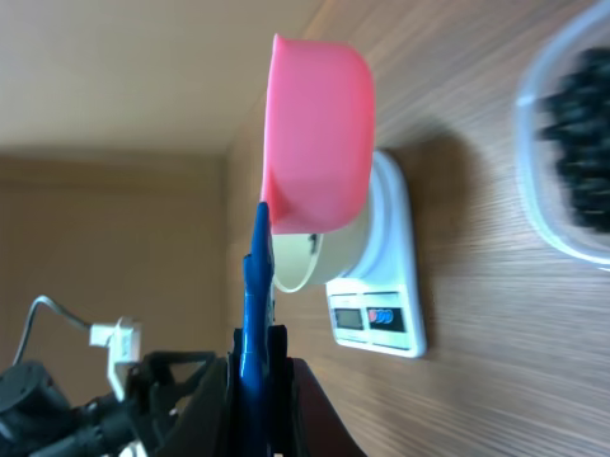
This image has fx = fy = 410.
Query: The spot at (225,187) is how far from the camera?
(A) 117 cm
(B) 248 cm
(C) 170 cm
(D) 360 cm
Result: A
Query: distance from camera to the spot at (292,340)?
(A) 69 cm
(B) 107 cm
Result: A
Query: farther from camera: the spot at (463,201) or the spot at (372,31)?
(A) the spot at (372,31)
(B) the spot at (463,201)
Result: A
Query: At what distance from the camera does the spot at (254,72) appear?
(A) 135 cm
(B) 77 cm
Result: B
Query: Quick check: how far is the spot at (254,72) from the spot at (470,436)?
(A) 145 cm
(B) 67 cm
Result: B
